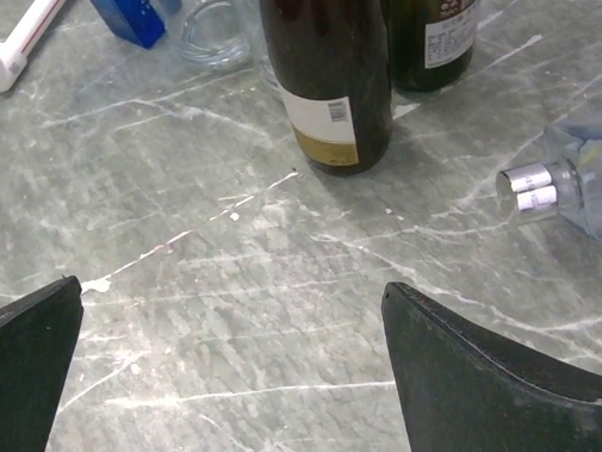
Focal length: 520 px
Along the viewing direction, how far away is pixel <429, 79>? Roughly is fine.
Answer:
~42 centimeters
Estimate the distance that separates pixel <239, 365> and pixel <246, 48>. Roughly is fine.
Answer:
~29 centimeters
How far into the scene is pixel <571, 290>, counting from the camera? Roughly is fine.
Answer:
~36 centimeters
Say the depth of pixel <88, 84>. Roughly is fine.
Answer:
~52 centimeters
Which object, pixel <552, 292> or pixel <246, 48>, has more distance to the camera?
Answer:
Pixel <246, 48>
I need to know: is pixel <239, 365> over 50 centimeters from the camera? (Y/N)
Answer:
N
